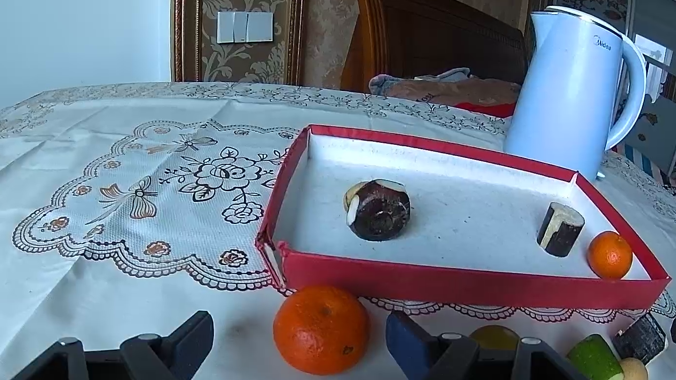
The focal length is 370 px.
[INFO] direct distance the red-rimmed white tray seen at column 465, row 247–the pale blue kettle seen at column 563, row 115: 28 centimetres
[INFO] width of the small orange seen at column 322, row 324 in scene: 4 centimetres
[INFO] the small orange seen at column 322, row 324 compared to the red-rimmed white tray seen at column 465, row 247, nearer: the small orange
